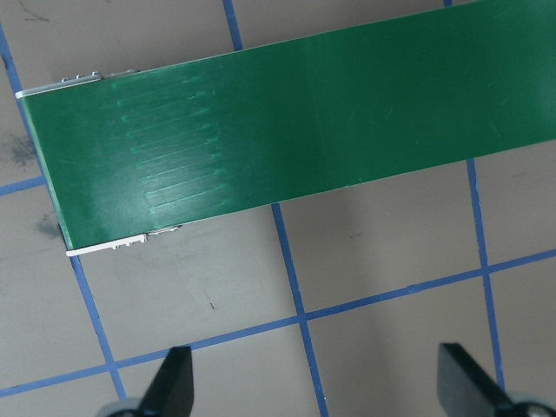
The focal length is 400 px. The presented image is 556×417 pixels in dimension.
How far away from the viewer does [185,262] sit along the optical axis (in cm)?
47.8

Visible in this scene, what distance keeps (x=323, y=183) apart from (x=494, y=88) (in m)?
0.199

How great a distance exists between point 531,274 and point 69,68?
60.6cm

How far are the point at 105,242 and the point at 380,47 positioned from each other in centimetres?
33.1

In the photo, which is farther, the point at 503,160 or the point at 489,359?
the point at 489,359

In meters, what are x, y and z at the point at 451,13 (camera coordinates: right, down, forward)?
(0.164, -0.188, 0.391)

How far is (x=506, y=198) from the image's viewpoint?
0.496m

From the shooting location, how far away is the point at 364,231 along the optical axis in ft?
1.606

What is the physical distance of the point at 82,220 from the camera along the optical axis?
39.2cm

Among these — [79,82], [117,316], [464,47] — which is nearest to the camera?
[79,82]

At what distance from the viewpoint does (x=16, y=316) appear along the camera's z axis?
47.3 cm

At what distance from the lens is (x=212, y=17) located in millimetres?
436

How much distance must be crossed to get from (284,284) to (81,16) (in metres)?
0.374

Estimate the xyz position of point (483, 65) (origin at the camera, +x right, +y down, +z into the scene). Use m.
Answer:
(0.201, -0.141, 0.401)

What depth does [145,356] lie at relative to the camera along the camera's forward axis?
0.493m

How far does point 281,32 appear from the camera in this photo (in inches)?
17.49

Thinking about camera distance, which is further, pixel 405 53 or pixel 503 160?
pixel 503 160

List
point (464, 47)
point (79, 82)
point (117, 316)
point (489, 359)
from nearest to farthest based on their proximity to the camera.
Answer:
point (79, 82) < point (464, 47) < point (117, 316) < point (489, 359)

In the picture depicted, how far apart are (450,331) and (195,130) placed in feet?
1.327

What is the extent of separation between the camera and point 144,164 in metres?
0.390

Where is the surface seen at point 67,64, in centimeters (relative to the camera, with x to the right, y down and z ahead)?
(-23.3, -15.3, 43.2)

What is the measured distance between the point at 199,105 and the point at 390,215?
0.846 feet

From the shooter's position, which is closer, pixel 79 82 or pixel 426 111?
pixel 79 82
